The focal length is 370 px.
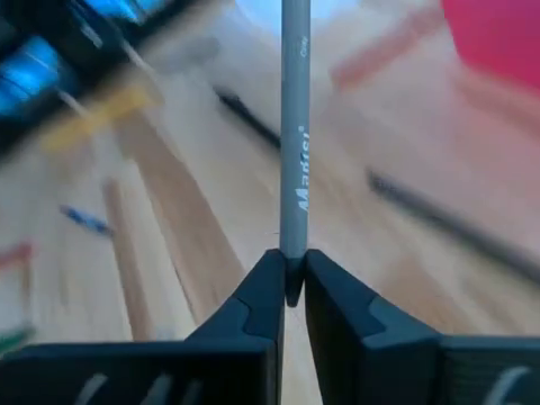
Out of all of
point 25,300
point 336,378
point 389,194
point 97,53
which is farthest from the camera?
point 97,53

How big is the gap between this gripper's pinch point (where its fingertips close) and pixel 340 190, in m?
0.133

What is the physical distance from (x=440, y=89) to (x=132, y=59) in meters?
0.407

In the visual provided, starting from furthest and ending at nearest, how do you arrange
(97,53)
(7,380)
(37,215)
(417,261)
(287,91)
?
(97,53) → (37,215) → (417,261) → (287,91) → (7,380)

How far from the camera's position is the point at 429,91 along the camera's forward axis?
0.250 m

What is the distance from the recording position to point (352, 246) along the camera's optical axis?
210 mm

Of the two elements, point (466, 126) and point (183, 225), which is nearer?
point (466, 126)

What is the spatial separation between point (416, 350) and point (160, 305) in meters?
0.226

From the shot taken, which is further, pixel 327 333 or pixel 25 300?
pixel 25 300

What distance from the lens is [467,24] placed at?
21.8 centimetres

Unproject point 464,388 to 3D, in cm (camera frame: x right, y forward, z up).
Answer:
(1.9, 3.6, -1.8)

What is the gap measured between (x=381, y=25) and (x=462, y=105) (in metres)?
0.122

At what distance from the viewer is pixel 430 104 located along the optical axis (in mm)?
243

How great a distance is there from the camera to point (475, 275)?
0.175 metres

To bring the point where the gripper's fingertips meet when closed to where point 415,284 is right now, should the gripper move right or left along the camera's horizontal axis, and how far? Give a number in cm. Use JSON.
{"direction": "right", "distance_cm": 6.5}

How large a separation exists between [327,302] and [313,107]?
236mm

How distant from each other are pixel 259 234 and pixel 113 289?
0.400ft

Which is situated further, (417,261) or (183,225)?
(183,225)

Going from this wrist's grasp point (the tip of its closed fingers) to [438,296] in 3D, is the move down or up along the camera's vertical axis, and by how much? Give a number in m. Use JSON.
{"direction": "down", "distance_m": 0.027}

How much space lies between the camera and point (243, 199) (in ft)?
0.871

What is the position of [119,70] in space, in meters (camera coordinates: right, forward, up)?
(-0.208, 0.498, 0.183)

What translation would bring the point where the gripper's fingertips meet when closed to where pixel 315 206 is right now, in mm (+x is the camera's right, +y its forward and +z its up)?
(21, 127, 16)

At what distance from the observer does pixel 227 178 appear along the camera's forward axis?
28.5 cm

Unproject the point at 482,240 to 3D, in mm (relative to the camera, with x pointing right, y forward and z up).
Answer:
(106, 183, -19)

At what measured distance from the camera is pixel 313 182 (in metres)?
0.248

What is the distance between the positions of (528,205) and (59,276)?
0.338 m

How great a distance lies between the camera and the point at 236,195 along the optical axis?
10.67 inches
